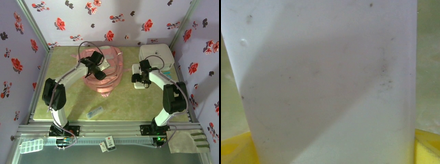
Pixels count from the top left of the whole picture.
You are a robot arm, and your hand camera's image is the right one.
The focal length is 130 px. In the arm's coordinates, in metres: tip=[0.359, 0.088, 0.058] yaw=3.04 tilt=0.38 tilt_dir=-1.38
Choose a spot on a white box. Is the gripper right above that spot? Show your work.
White box: at (330, 82)
Spot straight below the gripper: (333, 134)
Gap right in the image ≈ 0.002 m
Gap up in the image ≈ 0.038 m
Image right, in the arm's axes = (cos(yaw), sin(yaw)) = (cos(3.04), sin(3.04)) = (-0.995, 0.101)
Image up, in the arm's axes = (-sin(yaw), cos(yaw)) = (-0.101, -0.995)
Move = gap right * image right + gap up * image up = 0.002 * (-0.995, 0.101) + 0.038 * (-0.101, -0.995) = (-0.006, -0.038) m
Goal = tip + move = (0.359, 0.088) + (-0.006, -0.038) = (0.353, 0.050) m
Length of the move = sqrt((-0.006)^2 + (-0.038)^2) = 0.038 m
Lined up (within 0.02 m)? 0.038 >= 0.02, so no
